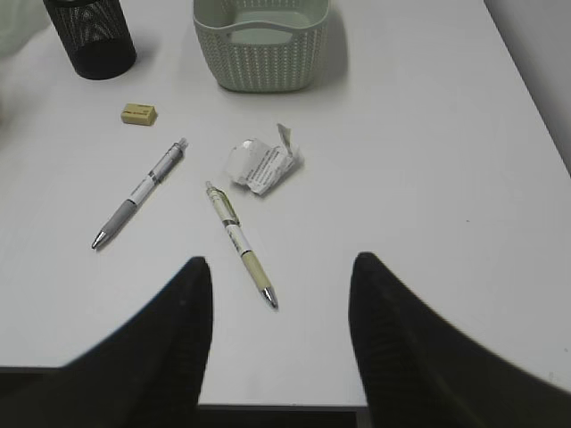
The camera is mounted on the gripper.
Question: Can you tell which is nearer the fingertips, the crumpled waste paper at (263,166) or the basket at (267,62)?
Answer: crumpled waste paper

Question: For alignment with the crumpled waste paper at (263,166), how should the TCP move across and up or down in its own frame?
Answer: 1.4 cm left, 7.5 cm down

